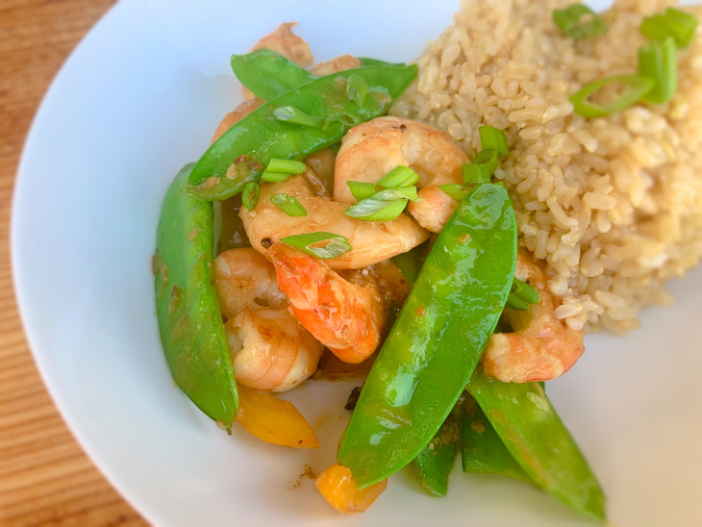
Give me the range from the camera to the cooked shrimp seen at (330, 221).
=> Close to 20.3 centimetres.
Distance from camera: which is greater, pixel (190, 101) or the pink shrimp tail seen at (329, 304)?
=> Pixel (190, 101) sits farther back.
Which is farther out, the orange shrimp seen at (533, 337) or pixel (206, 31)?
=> That's pixel (206, 31).
